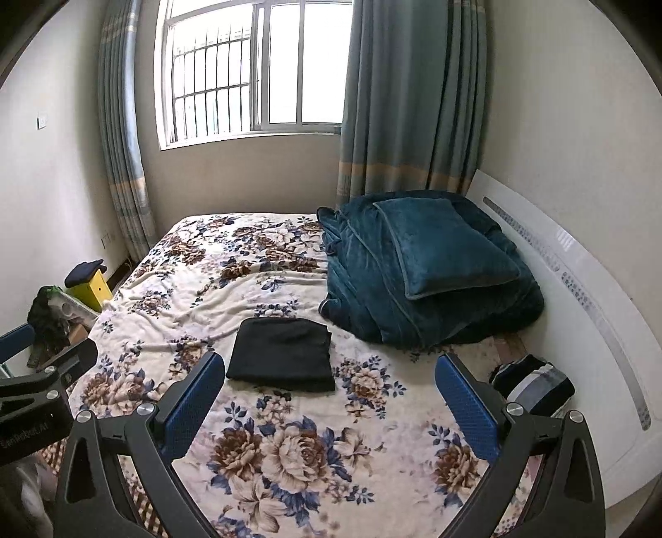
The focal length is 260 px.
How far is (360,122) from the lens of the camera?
129.9 cm

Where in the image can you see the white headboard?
[579,289]

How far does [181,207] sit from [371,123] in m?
1.58

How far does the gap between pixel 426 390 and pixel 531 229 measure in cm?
88.4

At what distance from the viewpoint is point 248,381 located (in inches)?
27.45

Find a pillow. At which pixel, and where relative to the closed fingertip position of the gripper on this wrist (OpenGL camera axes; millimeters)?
(430,269), offset (312, 71, -621)

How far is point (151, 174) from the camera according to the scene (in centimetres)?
157.4

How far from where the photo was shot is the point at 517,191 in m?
1.02

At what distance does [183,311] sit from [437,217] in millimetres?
1128

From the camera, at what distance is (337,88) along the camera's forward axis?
137.0 centimetres

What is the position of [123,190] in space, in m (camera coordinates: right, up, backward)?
(-1.696, 0.739, -1.472)

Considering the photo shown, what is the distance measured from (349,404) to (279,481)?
12.00 inches

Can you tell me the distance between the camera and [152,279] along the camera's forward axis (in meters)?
1.05

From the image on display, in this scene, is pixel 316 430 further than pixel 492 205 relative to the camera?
No

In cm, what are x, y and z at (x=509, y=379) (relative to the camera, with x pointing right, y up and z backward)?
(59.5, -33.0, -64.5)

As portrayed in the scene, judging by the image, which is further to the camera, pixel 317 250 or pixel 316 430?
pixel 317 250

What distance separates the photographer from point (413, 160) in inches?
57.63

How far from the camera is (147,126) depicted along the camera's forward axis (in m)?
1.32

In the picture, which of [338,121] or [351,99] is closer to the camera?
[351,99]
